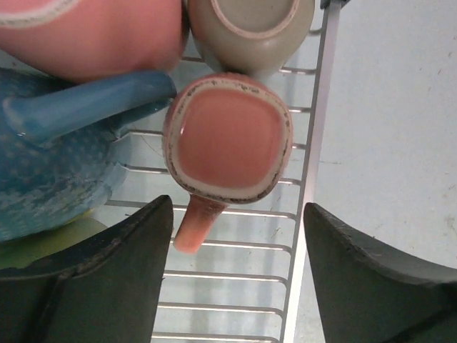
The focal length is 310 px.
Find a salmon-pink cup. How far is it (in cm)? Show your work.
Position in the image: (228, 124)
Opposite edges: (168, 167), (289, 153)
Span in the image = sqrt((289 - 168)^2 + (167 - 153)^2) = 122 px
Physical span: about 4.4 cm
Distance = focal length * physical span / span in the image = 310 * 4.4 / 122 = 11.2 cm
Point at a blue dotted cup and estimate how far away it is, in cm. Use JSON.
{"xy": [32, 150], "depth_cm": 10.4}
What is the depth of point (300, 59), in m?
0.234
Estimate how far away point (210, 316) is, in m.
0.263
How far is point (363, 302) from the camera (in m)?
0.069
